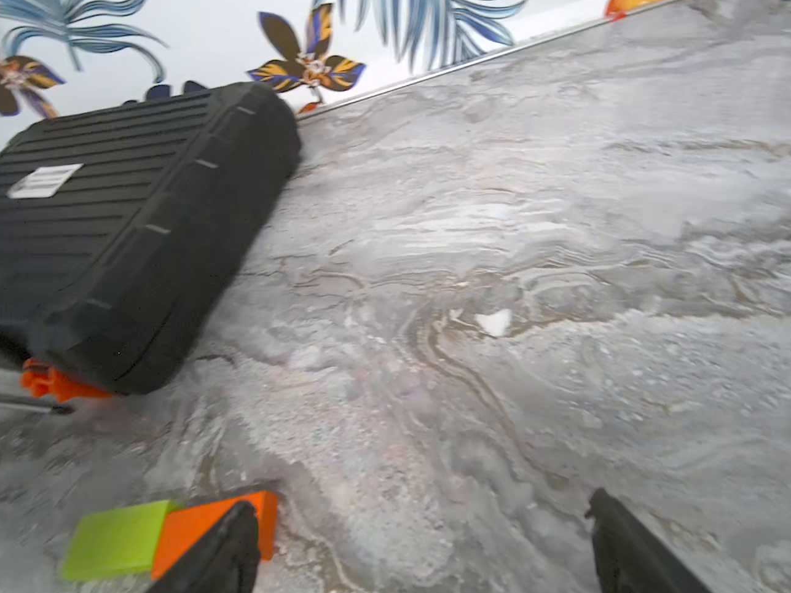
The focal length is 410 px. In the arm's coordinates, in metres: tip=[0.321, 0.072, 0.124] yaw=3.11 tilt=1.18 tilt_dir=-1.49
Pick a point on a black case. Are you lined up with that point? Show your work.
Black case: at (83, 280)
Where the gripper would land, going straight down: (498, 591)
Gap right in the image ≈ -0.237 m
Gap up in the image ≈ 0.147 m
Image right, in the arm's axes = (cos(yaw), sin(yaw)) = (cos(3.11), sin(3.11)) = (-1.000, 0.032)
Image up, in the arm's axes = (-sin(yaw), cos(yaw)) = (-0.032, -1.000)
Move = gap right · image right + gap up · image up = -0.237 · (-1.000, 0.032) + 0.147 · (-0.032, -1.000) = (0.232, -0.155) m
Goal = tip + move = (0.321, 0.072) + (0.232, -0.155) = (0.553, -0.083) m
Length of the move = √(0.232² + (-0.155)²) = 0.279 m
Lined up (within 0.02 m)? 0.279 ≥ 0.02, so no
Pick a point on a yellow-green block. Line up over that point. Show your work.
Yellow-green block: at (116, 539)
Where the gripper would land, going straight down: (498, 591)
Gap right in the image ≈ -0.203 m
Gap up in the image ≈ 0.023 m
Image right, in the arm's axes = (cos(yaw), sin(yaw)) = (cos(3.11), sin(3.11)) = (-1.000, 0.032)
Image up, in the arm's axes = (-sin(yaw), cos(yaw)) = (-0.032, -1.000)
Move = gap right · image right + gap up · image up = -0.203 · (-1.000, 0.032) + 0.023 · (-0.032, -1.000) = (0.202, -0.029) m
Goal = tip + move = (0.321, 0.072) + (0.202, -0.029) = (0.523, 0.043) m
Length of the move = √(0.202² + (-0.029)²) = 0.204 m
Lined up before the move (within 0.02 m)? 0.204 ≥ 0.02, so no
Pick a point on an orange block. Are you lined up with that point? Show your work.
Orange block: at (185, 523)
Where the gripper would land, going straight down: (498, 591)
Gap right in the image ≈ -0.161 m
Gap up in the image ≈ 0.029 m
Image right, in the arm's axes = (cos(yaw), sin(yaw)) = (cos(3.11), sin(3.11)) = (-1.000, 0.032)
Image up, in the arm's axes = (-sin(yaw), cos(yaw)) = (-0.032, -1.000)
Move = gap right · image right + gap up · image up = -0.161 · (-1.000, 0.032) + 0.029 · (-0.032, -1.000) = (0.160, -0.034) m
Goal = tip + move = (0.321, 0.072) + (0.160, -0.034) = (0.481, 0.038) m
Length of the move = √(0.160² + (-0.034)²) = 0.164 m
Lined up (within 0.02 m)? 0.164 ≥ 0.02, so no
